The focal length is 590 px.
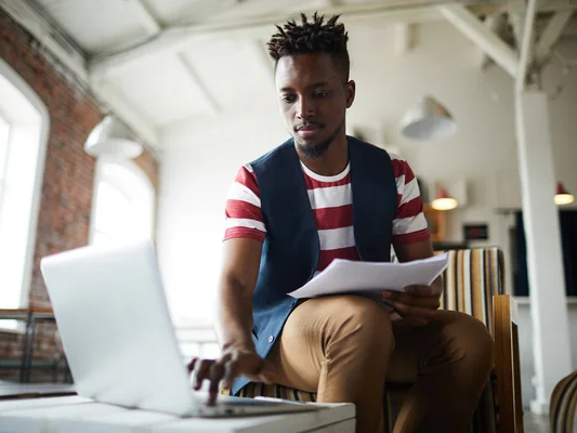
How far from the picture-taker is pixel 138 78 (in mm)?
6337

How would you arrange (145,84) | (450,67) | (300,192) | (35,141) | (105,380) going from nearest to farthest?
(105,380) < (300,192) < (35,141) < (145,84) < (450,67)

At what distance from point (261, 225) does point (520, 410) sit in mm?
1064

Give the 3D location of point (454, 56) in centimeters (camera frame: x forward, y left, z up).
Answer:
(777, -219, 211)

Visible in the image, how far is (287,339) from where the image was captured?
110 centimetres

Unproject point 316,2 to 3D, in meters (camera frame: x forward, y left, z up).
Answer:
(6.37, -0.31, 2.32)

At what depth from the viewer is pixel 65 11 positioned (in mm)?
5011

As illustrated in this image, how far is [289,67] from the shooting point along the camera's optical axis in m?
1.25

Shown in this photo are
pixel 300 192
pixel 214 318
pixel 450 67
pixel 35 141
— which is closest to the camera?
pixel 214 318

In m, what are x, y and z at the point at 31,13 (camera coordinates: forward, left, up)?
(4.81, 2.11, 1.67)

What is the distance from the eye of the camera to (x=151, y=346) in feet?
2.39

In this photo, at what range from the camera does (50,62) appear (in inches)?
205

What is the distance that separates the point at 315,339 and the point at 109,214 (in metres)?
6.21

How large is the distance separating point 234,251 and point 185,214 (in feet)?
21.5

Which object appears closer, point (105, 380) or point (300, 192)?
point (105, 380)

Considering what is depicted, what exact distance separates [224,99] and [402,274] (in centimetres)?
687

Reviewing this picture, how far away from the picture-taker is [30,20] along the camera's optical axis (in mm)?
4811

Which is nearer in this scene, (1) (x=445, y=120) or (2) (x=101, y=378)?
(2) (x=101, y=378)

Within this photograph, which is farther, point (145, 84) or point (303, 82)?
point (145, 84)

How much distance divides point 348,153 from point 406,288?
0.41m

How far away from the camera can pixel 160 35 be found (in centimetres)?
555

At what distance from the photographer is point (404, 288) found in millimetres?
1074

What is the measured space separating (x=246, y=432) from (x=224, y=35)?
17.5ft
